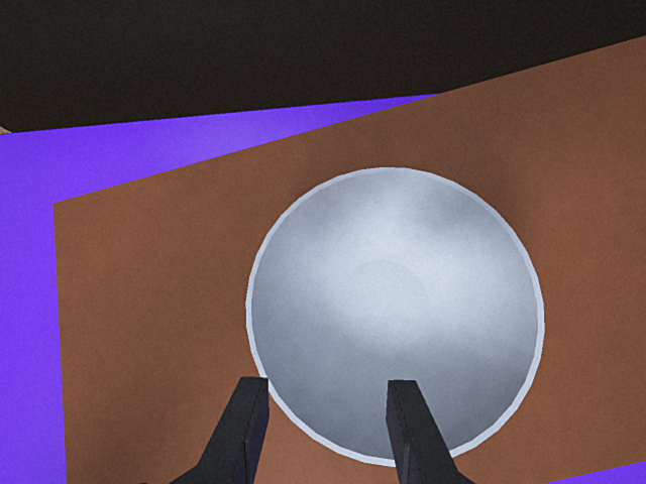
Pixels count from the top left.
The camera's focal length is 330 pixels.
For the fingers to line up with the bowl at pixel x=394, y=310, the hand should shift 4 cm right.
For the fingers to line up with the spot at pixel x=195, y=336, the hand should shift 10 cm left.
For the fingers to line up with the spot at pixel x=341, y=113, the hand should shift 1 cm right.
